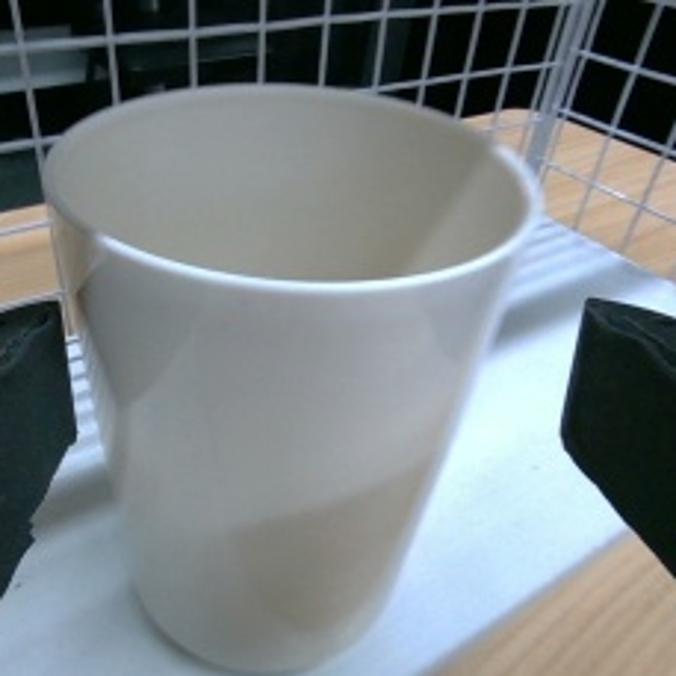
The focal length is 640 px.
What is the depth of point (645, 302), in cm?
26.3
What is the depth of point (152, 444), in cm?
9.8
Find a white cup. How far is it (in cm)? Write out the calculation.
Pixel: (293, 222)
Endpoints: (136, 584), (332, 90)
Span in the image = sqrt((332 - 136)^2 + (584 - 90)^2) = 531 px
Physical span: about 10.8 cm
Depth = focal length * physical span / span in the image = 640 * 10.8 / 531 = 13.0 cm
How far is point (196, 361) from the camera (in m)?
0.082
